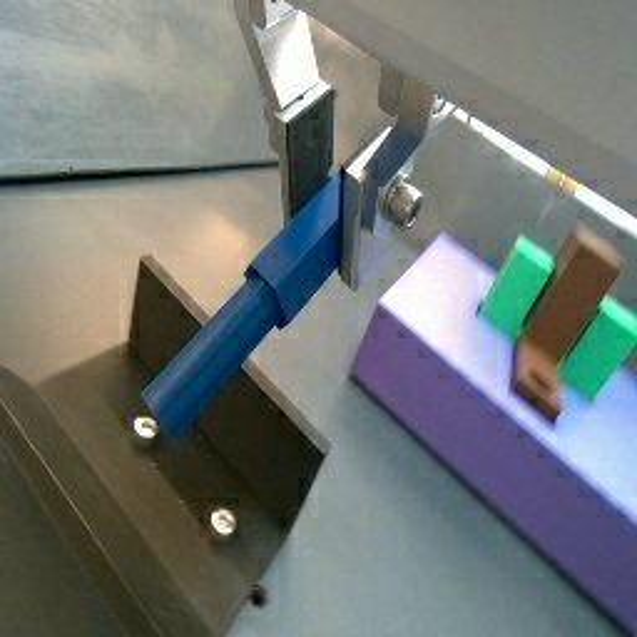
Which is the far one, the spot at pixel column 282, row 143 or the spot at pixel column 379, row 506? the spot at pixel column 379, row 506
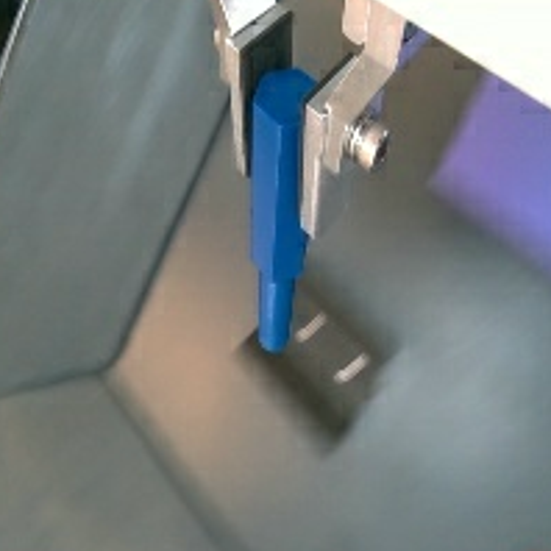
Which is the far one, the spot at pixel column 410, row 126 or the spot at pixel column 541, row 112? the spot at pixel column 410, row 126
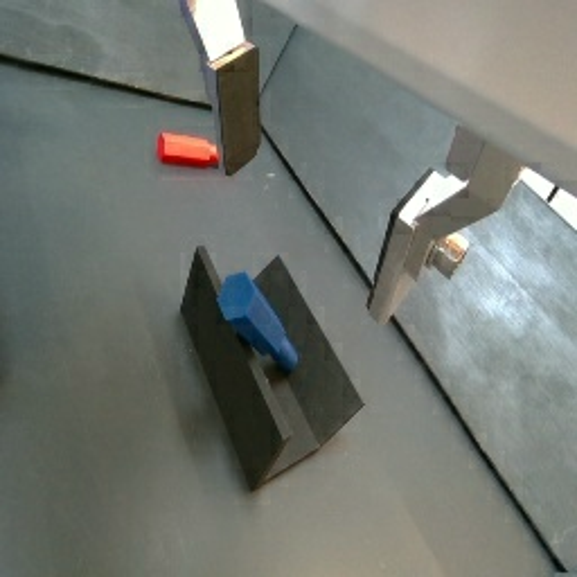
Which is the far one, the spot at pixel column 102, row 210 or the spot at pixel column 165, row 546? the spot at pixel column 102, row 210
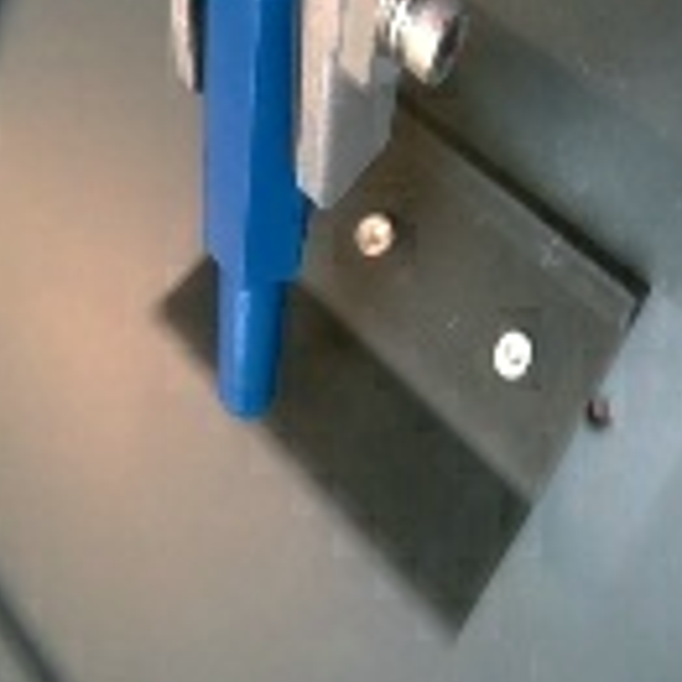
Which is the far one, the spot at pixel column 632, row 544 or the spot at pixel column 247, row 309? the spot at pixel column 632, row 544
